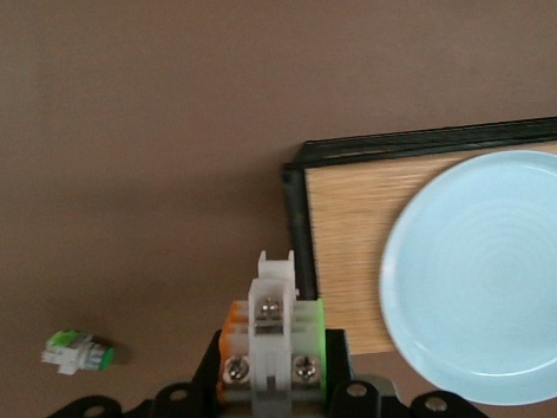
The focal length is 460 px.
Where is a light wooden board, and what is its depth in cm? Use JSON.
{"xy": [356, 201], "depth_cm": 32.9}
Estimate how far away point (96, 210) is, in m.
0.499
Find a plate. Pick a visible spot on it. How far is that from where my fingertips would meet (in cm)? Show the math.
Where the fingertips would meet: at (280, 356), depth ~ 16.4 cm
Plate: at (513, 275), depth ~ 33.2 cm
Forward = object depth - fingertip depth = 33.2 - 16.4 = 16.8 cm
Right of the fingertips ~ 16.0 cm
Down from the fingertips ~ 0.5 cm
Distance = sqrt(forward**2 + right**2 + down**2) = sqrt(16.8**2 + 16.0**2 + 0.5**2) = 23.2 cm
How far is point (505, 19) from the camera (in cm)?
46.4
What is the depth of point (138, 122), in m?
0.484
